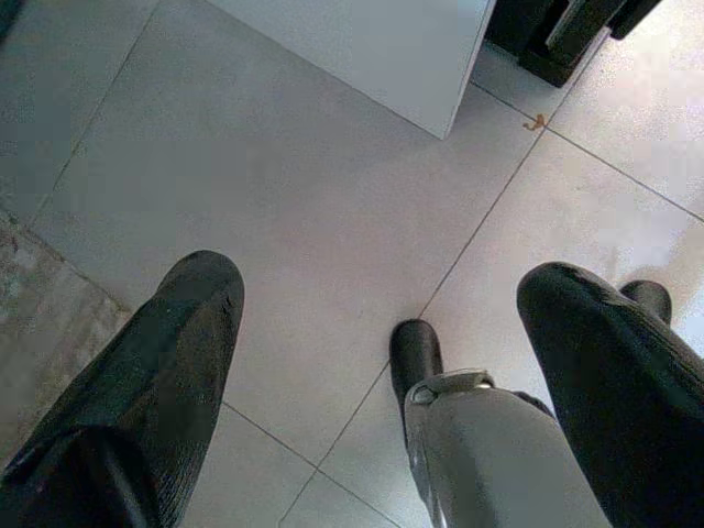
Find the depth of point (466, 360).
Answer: 61.4 centimetres or so.
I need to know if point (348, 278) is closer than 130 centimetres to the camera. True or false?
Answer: True
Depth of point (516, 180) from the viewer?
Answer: Roughly 59.9 centimetres from the viewpoint.
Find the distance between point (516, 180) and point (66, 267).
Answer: They're about 67.3 centimetres apart.
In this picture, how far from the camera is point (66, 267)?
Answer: That's 67.6 centimetres.
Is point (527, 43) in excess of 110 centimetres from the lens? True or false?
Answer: False
